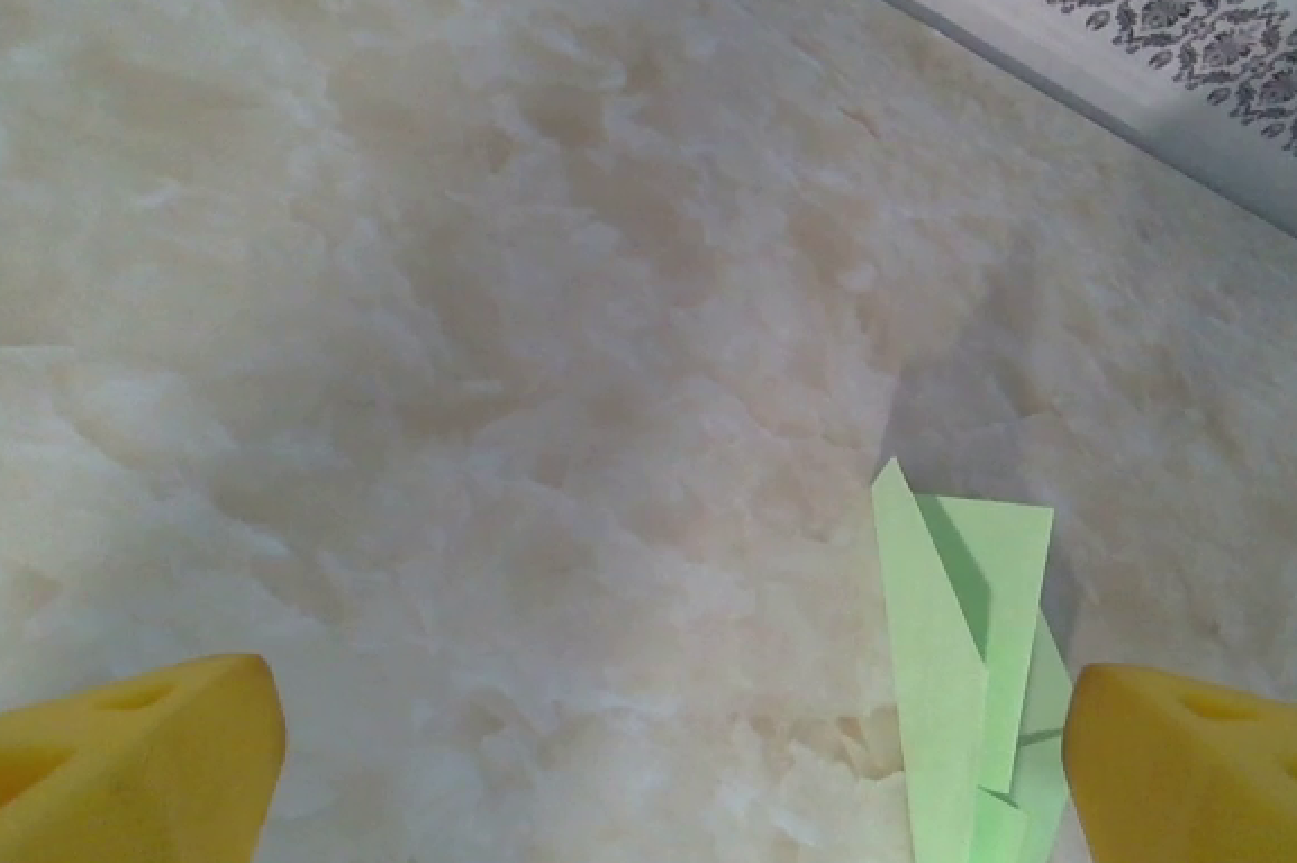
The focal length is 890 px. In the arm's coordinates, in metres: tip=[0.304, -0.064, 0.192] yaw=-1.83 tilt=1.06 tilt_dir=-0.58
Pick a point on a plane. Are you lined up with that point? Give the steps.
Plane: at (976, 691)
Where the gripper would land if it went straight down: (342, 809)
Offset right in the picture ≈ 0.185 m
Offset up in the picture ≈ 0.039 m
Picture right, in the arm's axes = (cos(yaw), sin(yaw)) = (cos(-1.83), sin(-1.83)) = (-0.256, -0.967)
Picture up, in the arm's axes = (-sin(yaw), cos(yaw)) = (0.967, -0.256)
Move = offset right * picture right + offset up * picture up = 0.185 * (-0.256, -0.967) + 0.039 * (0.967, -0.256) = (-0.010, -0.189) m
New position = tip + move = (0.304, -0.064) + (-0.010, -0.189) = (0.294, -0.253) m
Distance to move = sqrt((-0.010)^2 + (-0.189)^2) = 0.189 m
Lined up (within 0.02 m)? 0.189 >= 0.02, so no
